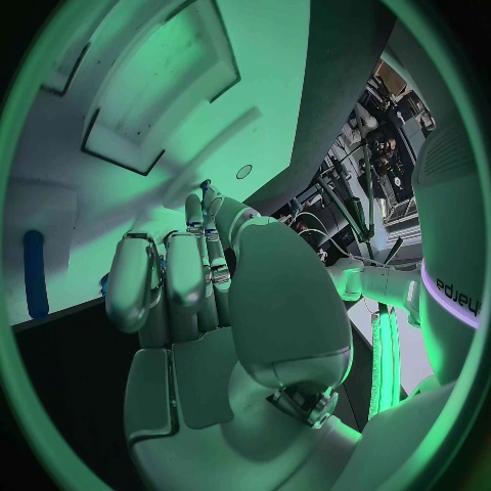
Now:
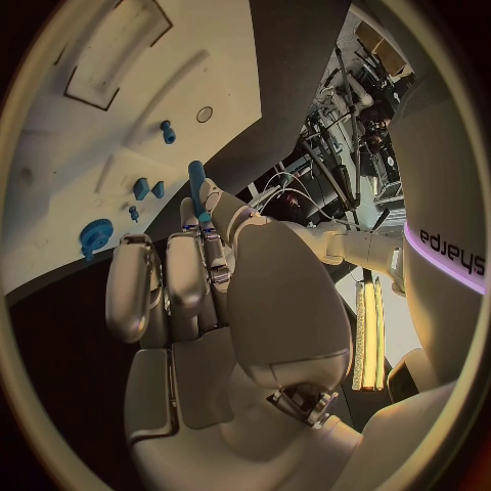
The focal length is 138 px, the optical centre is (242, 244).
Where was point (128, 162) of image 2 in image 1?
[161, 218]
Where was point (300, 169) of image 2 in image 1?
[310, 198]
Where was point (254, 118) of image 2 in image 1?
[283, 166]
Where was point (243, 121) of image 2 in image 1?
[274, 171]
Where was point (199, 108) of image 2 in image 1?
[241, 167]
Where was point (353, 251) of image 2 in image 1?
[371, 287]
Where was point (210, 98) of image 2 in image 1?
[252, 156]
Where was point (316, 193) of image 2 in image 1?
[328, 223]
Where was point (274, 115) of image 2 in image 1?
[300, 161]
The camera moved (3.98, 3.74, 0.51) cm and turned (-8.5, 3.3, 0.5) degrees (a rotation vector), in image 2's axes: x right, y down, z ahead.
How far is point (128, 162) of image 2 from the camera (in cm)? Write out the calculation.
Same point in image 1: (161, 218)
Lens distortion: too large to triangulate
Depth by eye ≈ 12.2 cm
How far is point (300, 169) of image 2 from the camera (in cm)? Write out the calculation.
Same point in image 1: (310, 198)
Lens distortion: too large to triangulate
Depth by eye ≈ 131.2 cm
